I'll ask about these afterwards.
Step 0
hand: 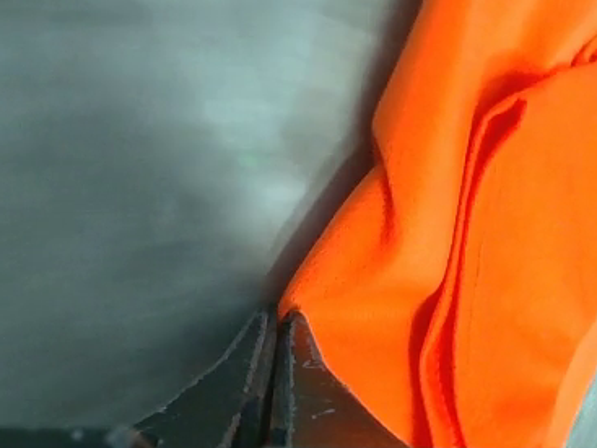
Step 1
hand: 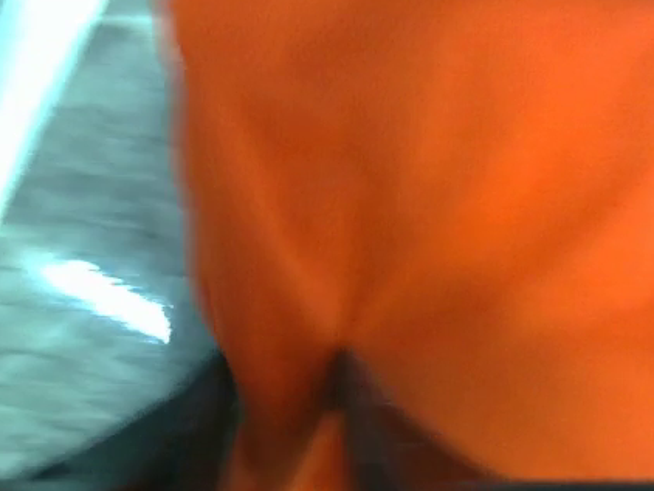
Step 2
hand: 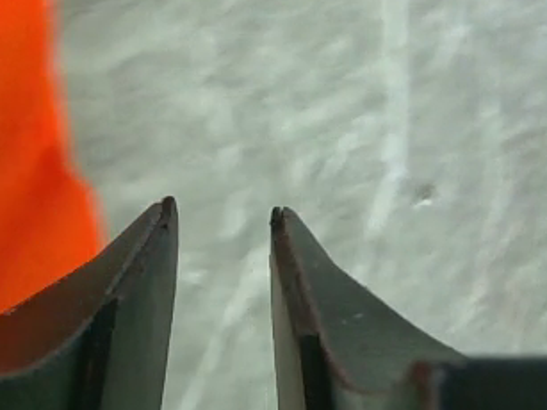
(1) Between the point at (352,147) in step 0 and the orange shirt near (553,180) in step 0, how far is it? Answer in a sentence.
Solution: distance from the orange shirt near (553,180) in step 0 to the point at (352,147) in step 0 is roughly 9 cm
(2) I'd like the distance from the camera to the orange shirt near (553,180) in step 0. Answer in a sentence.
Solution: The orange shirt near (553,180) in step 0 lies at roughly 20 cm from the camera.
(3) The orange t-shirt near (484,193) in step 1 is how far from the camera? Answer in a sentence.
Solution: The orange t-shirt near (484,193) in step 1 lies at roughly 14 cm from the camera.
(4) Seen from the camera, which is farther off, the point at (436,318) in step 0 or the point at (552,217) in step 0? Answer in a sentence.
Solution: Of the point at (436,318) in step 0 and the point at (552,217) in step 0, the one farther from the camera is the point at (552,217) in step 0.
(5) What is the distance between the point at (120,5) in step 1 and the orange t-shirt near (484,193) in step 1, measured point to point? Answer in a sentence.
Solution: The orange t-shirt near (484,193) in step 1 lies at a distance from the point at (120,5) in step 1 of about 9 cm.
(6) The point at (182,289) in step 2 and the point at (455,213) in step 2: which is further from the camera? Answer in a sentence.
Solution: Out of the point at (182,289) in step 2 and the point at (455,213) in step 2, the one further from the camera is the point at (455,213) in step 2.
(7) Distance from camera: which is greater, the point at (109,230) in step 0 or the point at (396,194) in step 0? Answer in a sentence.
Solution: Between the point at (396,194) in step 0 and the point at (109,230) in step 0, the one that lies farther from the camera is the point at (396,194) in step 0.
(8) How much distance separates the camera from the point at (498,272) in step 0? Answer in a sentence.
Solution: The distance between the lens and the point at (498,272) in step 0 is 20 cm.
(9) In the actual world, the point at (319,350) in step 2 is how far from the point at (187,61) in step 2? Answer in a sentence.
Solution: The point at (187,61) in step 2 lies at a distance from the point at (319,350) in step 2 of about 18 cm.
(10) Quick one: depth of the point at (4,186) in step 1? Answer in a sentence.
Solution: From where the picture was taken, the point at (4,186) in step 1 is about 14 cm away.
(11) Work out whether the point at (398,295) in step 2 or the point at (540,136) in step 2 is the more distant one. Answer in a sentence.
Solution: Between the point at (398,295) in step 2 and the point at (540,136) in step 2, the more distant from the lens is the point at (540,136) in step 2.
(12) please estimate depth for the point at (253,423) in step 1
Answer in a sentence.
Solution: The point at (253,423) in step 1 sits 14 cm from the camera.
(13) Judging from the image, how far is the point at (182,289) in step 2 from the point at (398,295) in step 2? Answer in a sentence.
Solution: The segment joining the point at (182,289) in step 2 and the point at (398,295) in step 2 has a length of 17 cm.
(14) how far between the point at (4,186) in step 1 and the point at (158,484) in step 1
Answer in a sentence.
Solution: Between the point at (4,186) in step 1 and the point at (158,484) in step 1, the distance is 9 cm.
